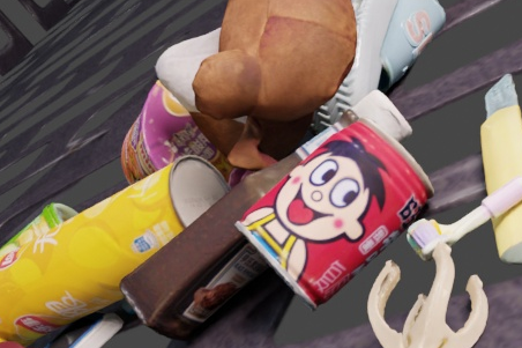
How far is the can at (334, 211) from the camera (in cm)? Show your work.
Edges: (274, 270), (402, 145)
True size ≈ 9.8 cm
Apparent size = √((402 − 274)² + (270 − 145)²) = 179 px
Focal length ≈ 1060 px
Depth = focal length × true size / apparent size = 1060 × 9.8 / 179 = 58.0 cm
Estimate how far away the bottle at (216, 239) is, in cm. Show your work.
Edges: (138, 320), (395, 105)
True size ≈ 20.4 cm
Apparent size = √((395 − 138)² + (320 − 105)²) = 335 px
Depth = focal length × true size / apparent size = 1060 × 20.4 / 335 = 64.5 cm
